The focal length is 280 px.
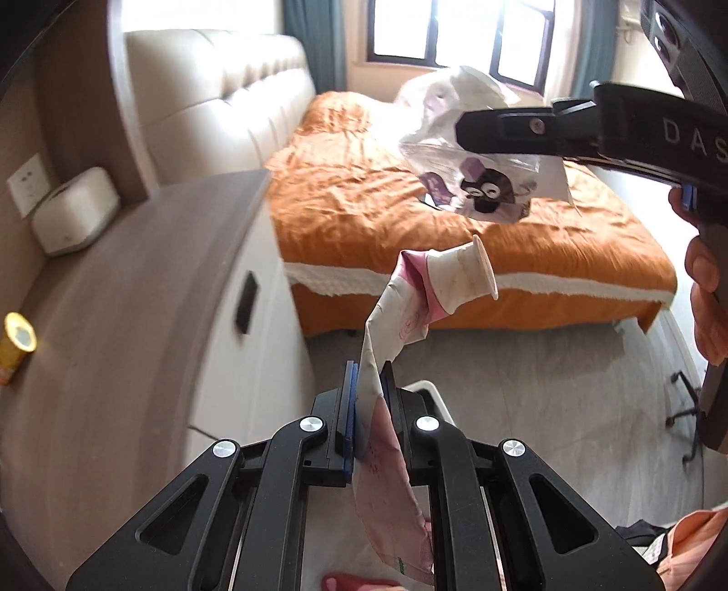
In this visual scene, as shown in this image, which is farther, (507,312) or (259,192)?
(507,312)

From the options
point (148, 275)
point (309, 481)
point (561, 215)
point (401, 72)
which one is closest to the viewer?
point (309, 481)

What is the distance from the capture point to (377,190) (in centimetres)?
81.9

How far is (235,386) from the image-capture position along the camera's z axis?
0.269m

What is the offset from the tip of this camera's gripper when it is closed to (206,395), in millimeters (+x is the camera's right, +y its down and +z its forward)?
(-136, 44, 74)

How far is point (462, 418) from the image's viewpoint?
898 millimetres

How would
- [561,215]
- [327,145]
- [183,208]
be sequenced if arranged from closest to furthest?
[183,208], [561,215], [327,145]

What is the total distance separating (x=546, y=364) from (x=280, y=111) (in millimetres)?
1551

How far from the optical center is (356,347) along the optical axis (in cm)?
108.2

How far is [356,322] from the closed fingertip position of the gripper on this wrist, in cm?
78.2

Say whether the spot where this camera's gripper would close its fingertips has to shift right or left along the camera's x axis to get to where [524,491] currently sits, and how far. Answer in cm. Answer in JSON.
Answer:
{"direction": "right", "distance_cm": 3.8}

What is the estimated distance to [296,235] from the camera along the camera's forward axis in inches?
26.76

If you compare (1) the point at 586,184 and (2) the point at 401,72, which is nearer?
(1) the point at 586,184

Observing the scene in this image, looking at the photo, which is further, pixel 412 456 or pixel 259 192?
pixel 259 192

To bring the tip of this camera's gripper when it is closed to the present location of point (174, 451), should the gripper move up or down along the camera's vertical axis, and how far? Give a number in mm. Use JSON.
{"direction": "down", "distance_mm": 56}

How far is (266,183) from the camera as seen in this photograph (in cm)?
32.1

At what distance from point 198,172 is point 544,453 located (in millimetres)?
1401

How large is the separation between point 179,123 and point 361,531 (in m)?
1.197

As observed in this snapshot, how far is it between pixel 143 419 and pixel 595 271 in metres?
1.121

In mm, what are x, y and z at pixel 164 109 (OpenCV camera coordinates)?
(-424, -413, 367)

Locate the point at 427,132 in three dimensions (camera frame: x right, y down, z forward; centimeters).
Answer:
(2.6, -7.1, 9.9)

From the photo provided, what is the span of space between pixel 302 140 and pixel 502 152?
1.260 m

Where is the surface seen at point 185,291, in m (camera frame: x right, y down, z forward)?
(-0.151, -0.010, 0.202)

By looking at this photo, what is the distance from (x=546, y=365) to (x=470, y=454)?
48.99 inches

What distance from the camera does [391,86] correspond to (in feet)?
5.815

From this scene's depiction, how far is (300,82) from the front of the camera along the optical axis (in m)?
1.227

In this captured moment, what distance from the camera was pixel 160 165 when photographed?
1.444 feet
